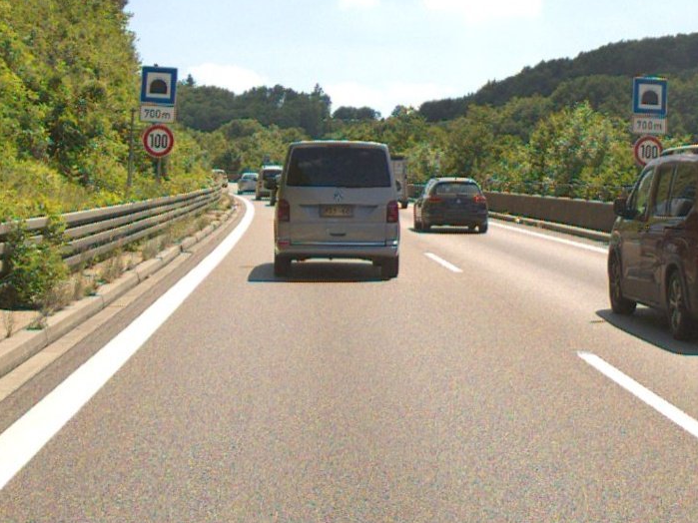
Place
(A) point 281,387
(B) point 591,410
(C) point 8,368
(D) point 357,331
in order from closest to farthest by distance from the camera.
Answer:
(B) point 591,410, (A) point 281,387, (C) point 8,368, (D) point 357,331

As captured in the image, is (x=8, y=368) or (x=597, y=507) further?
(x=8, y=368)

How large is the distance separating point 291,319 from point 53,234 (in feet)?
11.4

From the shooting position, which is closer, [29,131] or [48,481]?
[48,481]

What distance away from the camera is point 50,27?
2140 inches

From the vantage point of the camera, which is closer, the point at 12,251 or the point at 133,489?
the point at 133,489

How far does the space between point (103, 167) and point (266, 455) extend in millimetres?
37474

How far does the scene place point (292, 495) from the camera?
7.72m

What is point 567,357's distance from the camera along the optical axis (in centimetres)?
1362

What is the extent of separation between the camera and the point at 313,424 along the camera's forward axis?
32.4 feet

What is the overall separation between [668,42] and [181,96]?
1177 centimetres

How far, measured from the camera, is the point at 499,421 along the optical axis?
10.0 meters

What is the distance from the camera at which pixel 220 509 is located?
288 inches

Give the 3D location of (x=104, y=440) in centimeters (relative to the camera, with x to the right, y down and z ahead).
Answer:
(-138, 96, 920)

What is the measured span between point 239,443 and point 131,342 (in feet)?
17.6

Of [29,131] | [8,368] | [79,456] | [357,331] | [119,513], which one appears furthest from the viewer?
[29,131]

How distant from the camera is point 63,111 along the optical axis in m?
41.7

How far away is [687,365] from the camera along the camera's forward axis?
13201 mm

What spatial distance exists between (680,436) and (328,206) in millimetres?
13304

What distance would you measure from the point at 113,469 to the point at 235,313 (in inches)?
353

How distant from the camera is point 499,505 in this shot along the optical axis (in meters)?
7.55

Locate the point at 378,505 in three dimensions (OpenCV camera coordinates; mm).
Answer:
(138, 1066, 7473)

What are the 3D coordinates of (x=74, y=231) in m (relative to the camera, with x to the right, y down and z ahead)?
(-3.49, -0.37, 20.58)
